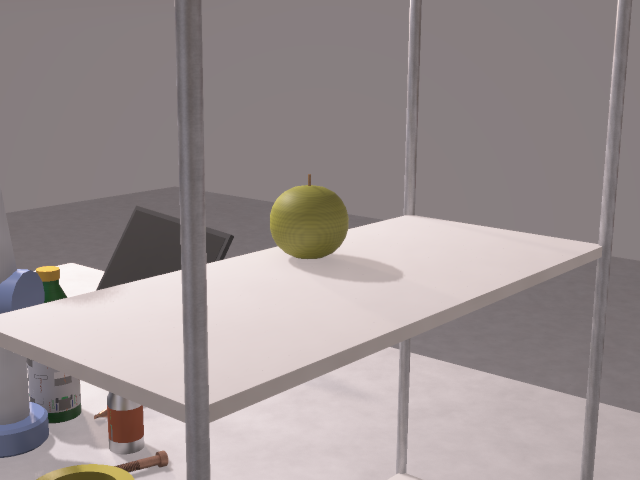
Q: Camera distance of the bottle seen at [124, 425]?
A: Somewhere near 109.5 centimeters.
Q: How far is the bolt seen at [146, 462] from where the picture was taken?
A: I'd estimate 105.6 centimeters.
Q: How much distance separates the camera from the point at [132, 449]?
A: I'd say 110.5 centimeters.
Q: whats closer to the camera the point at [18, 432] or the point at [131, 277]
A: That's the point at [18, 432].
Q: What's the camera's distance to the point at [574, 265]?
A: The point at [574, 265] sits about 79.2 centimeters away.
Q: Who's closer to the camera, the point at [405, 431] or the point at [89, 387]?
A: The point at [405, 431] is nearer the lens.
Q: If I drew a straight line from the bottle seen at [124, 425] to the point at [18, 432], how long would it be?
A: That's roughly 12.7 centimeters.
